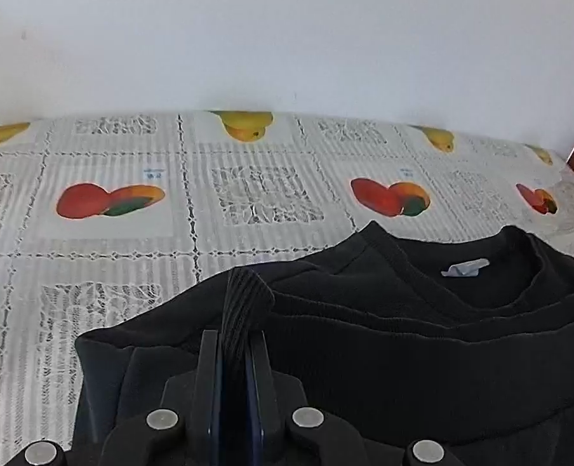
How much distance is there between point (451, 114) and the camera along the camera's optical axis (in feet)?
1.541

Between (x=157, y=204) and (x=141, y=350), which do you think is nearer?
(x=141, y=350)

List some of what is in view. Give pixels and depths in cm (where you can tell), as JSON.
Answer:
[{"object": "black sweatshirt", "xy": [522, 373]}, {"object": "small pale tag", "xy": [465, 268], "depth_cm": 28.5}, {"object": "fruit-print cloth", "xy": [110, 259], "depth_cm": 23.7}]

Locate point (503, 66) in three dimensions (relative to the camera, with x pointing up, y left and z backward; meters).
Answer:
(0.219, -0.298, -0.430)

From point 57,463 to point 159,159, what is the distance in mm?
288

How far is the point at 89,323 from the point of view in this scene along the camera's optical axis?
20.3 cm

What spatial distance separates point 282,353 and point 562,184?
548 mm

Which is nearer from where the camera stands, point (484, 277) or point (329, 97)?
point (484, 277)

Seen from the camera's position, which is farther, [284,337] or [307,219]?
[307,219]

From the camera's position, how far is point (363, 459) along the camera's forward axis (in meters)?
0.064

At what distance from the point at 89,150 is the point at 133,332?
0.204 meters

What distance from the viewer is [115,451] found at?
0.195 ft

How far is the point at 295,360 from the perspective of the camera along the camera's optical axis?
0.548ft

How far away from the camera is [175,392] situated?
8.4 centimetres

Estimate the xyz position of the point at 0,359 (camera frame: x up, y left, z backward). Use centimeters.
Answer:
(-7.3, 16.1, -17.0)

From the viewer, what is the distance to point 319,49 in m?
0.365

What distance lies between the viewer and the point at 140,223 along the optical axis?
0.263 m

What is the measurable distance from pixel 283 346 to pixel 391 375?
5.3cm
